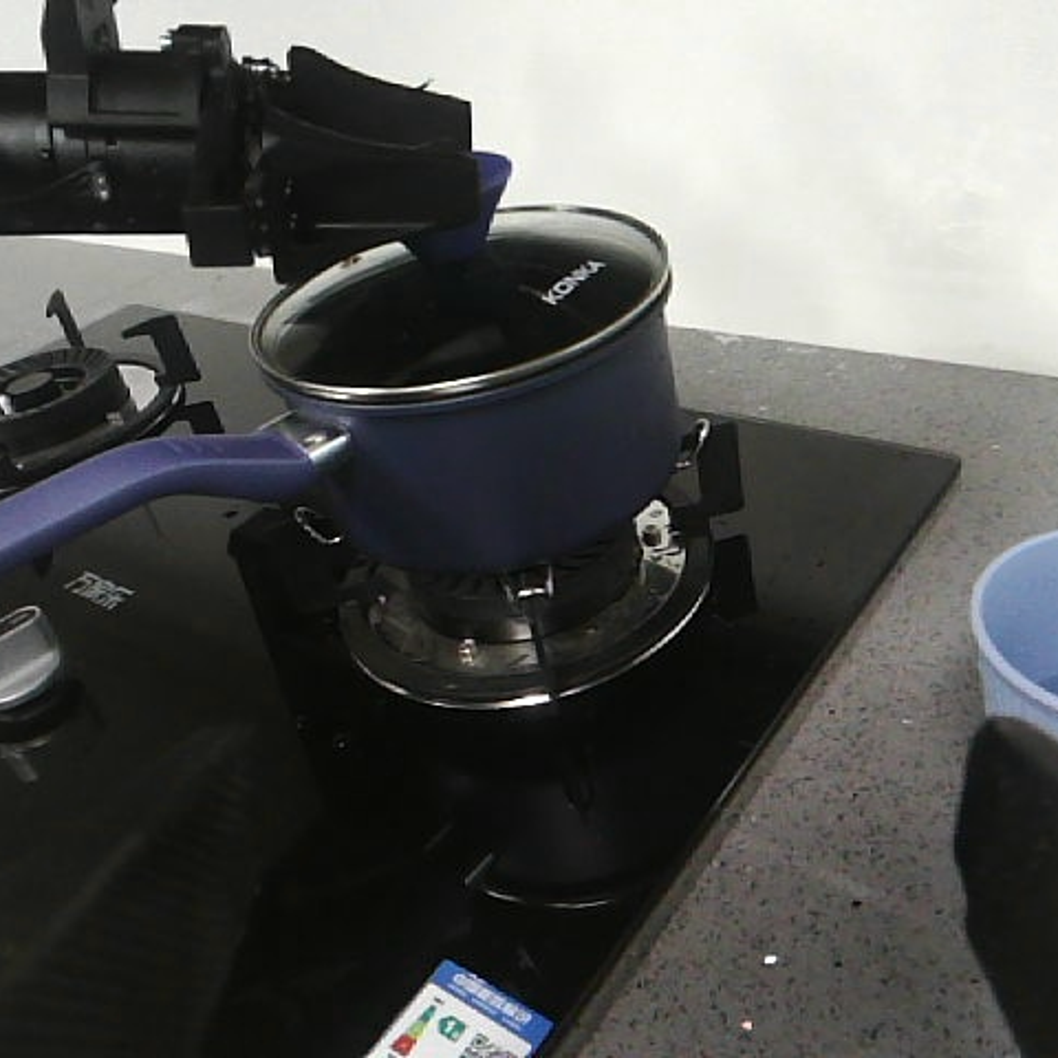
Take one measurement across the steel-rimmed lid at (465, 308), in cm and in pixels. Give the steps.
Actual size ≈ 16.1 cm
Opposite edges: (262, 368), (664, 250)
Size in the image = √((664 - 262)² + (368 - 250)²) = 419 px
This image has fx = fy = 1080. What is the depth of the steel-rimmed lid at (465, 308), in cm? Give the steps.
Depth = focal length × actual size / size in the image = 1080 × 16.1 / 419 = 41.5 cm
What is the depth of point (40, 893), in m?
0.077
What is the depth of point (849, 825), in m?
0.379
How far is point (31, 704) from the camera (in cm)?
49.0
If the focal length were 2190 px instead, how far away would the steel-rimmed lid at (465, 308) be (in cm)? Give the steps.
Depth = focal length × actual size / size in the image = 2190 × 16.1 / 419 = 84.2 cm
